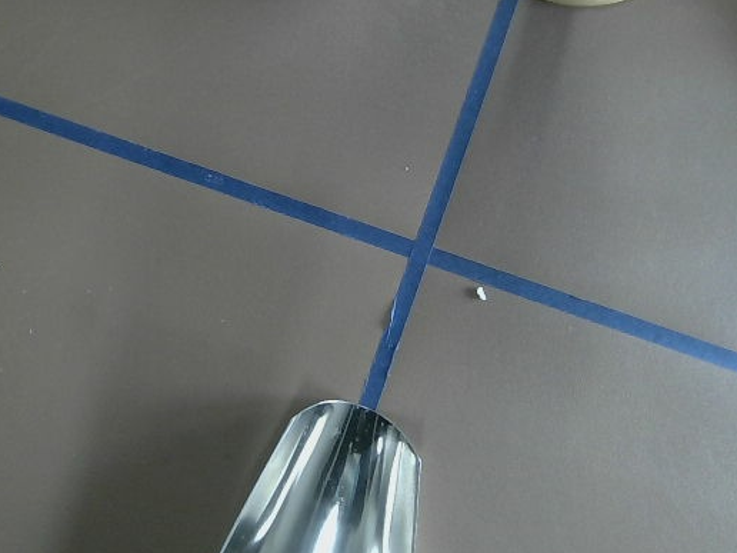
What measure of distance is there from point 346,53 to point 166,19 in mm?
102

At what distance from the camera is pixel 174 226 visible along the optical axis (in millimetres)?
355

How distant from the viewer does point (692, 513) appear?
36.6 cm

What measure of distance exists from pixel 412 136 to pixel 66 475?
10.28 inches

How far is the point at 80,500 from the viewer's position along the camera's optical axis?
34.5cm

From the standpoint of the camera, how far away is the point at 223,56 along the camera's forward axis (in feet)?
1.19

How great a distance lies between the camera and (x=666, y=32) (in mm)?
378

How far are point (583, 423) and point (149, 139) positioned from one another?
28.3cm

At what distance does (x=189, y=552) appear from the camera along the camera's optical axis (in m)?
0.35

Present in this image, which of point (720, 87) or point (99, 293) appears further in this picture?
point (720, 87)

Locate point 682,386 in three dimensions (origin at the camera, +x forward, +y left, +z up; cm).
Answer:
(36.9, -17.1, -6.0)

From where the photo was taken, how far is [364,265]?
361mm

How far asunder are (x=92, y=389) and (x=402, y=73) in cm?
24.1

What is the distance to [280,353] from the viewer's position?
356 millimetres

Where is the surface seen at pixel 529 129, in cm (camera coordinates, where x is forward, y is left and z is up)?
(37.1, -8.9, 8.2)

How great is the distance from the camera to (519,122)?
0.37 meters

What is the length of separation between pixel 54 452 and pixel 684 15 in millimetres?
423

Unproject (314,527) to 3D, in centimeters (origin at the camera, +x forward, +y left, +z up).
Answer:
(32.7, 2.7, -12.4)

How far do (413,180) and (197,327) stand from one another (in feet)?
0.47
